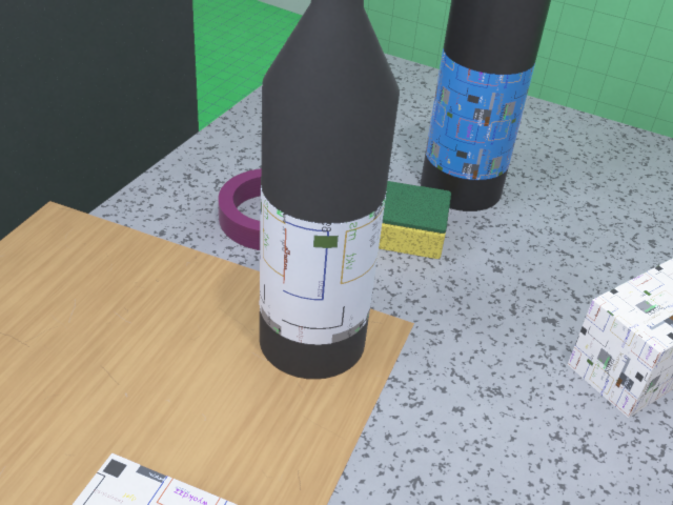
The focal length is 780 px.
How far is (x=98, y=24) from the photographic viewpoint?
40.62 inches

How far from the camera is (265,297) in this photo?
1.920ft

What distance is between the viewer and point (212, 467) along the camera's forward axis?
1.783ft

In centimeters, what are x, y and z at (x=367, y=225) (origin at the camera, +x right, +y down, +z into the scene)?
(2.1, -1.8, 52.9)

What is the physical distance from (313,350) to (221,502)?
0.440ft

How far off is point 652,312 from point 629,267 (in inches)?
6.70

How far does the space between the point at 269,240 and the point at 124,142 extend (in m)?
0.701

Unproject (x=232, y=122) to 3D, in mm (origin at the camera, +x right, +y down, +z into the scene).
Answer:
(-120, -151, 902)

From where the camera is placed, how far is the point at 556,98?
3.255ft

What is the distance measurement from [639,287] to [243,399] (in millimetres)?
322

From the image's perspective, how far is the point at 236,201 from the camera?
2.523ft

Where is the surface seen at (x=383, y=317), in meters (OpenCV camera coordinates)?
(0.040, 0.056, 0.671)

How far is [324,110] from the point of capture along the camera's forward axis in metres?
0.462

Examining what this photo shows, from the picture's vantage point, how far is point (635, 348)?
57.5 cm

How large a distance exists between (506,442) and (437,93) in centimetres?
34.6

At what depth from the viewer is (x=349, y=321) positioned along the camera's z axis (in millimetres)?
582

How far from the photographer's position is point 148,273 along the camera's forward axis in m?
0.693
